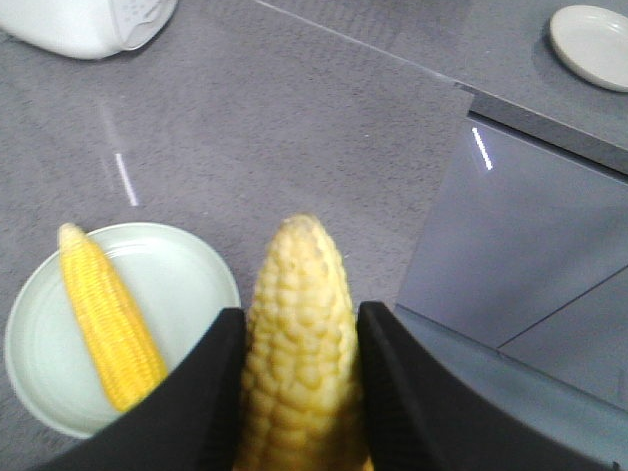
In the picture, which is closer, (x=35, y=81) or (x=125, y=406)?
(x=125, y=406)

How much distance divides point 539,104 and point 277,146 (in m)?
0.40

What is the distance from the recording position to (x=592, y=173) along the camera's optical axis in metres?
0.76

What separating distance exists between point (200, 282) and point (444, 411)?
0.40m

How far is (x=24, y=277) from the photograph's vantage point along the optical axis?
0.44m

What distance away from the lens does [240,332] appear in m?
0.10

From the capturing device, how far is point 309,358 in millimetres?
104

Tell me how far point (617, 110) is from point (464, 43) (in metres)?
0.24

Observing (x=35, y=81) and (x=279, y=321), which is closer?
(x=279, y=321)

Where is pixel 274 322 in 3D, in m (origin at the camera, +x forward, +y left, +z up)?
(0.107, 0.008, -0.019)

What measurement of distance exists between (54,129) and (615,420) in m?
1.58

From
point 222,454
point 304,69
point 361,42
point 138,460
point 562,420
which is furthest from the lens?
point 562,420

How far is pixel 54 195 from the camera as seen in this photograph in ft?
1.61

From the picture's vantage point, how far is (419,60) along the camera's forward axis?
2.387ft

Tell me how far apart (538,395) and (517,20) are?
3.496 ft

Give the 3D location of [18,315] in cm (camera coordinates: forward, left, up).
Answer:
(40.1, 23.9, -6.5)

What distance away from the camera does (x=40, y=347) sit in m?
0.40

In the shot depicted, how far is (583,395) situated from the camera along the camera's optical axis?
1.47 metres

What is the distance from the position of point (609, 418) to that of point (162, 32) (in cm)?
152.4

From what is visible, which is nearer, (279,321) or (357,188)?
(279,321)

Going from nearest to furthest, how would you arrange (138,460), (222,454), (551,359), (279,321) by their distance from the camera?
1. (138,460)
2. (222,454)
3. (279,321)
4. (551,359)

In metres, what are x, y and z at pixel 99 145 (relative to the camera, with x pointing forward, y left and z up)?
(0.553, 0.243, 0.102)

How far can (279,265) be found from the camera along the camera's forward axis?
110 millimetres
